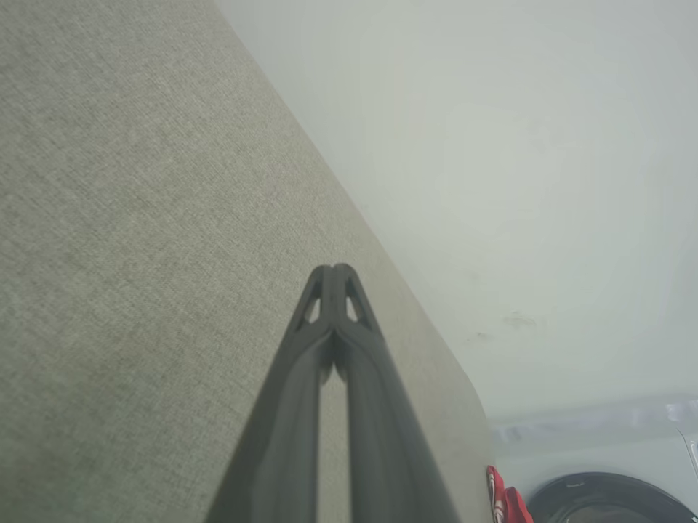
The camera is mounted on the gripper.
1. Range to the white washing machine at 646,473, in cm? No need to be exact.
92
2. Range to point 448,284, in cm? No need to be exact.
82
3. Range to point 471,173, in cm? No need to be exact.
64
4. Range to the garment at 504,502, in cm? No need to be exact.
50
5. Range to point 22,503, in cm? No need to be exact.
11
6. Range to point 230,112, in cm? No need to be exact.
28
